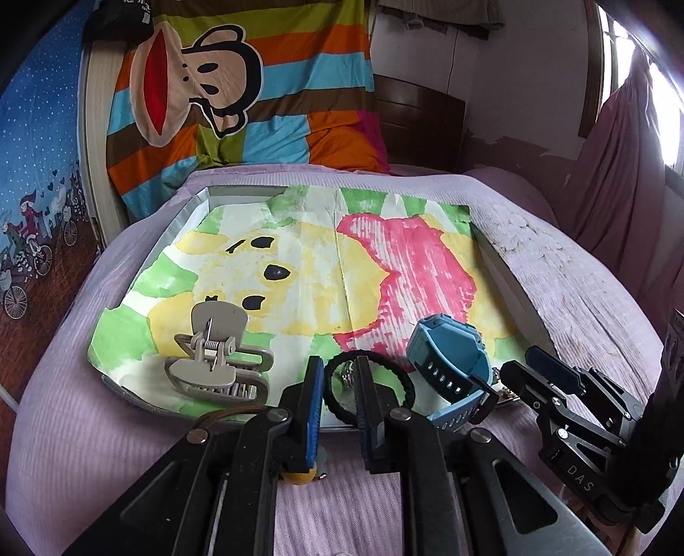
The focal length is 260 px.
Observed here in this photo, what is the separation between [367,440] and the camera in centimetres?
7.3

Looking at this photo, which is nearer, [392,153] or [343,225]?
[343,225]

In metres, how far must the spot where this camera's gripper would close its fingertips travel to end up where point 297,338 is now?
0.061

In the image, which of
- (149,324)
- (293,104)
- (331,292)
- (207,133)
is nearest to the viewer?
(149,324)

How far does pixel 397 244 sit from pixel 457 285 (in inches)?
3.16

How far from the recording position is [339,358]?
0.174 meters

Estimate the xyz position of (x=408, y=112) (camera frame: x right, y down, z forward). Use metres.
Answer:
(0.410, -1.076, 1.206)

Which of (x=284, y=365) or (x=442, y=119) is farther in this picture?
(x=442, y=119)

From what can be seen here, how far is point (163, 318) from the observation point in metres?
0.162

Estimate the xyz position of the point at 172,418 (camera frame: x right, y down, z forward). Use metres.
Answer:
(-0.096, 0.070, 0.119)

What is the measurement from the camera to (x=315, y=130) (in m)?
0.980

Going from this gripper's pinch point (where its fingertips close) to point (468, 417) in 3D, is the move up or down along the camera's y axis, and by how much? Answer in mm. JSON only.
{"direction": "down", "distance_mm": 27}

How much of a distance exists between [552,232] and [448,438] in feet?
1.598

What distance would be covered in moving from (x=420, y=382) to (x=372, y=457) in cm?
11.7

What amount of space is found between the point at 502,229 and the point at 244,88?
1.245m

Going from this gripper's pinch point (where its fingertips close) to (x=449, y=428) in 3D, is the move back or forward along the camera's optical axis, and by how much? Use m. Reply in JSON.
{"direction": "back", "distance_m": 0.024}

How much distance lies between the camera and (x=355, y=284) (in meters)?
0.236

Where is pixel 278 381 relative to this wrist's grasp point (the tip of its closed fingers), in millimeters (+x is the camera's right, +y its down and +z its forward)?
(-37, 17, 27)

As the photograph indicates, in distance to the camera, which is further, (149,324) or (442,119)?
(442,119)

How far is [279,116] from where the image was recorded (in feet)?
3.089

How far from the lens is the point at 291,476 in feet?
0.331

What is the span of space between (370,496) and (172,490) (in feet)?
0.354

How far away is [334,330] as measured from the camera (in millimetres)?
195

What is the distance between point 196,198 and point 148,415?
22.4cm

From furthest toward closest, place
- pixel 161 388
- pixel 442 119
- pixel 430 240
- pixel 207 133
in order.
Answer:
pixel 442 119 > pixel 207 133 > pixel 430 240 > pixel 161 388

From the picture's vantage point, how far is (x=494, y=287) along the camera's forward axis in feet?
0.869

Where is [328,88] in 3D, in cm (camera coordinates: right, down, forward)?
(-4.8, -99.8, 95.8)
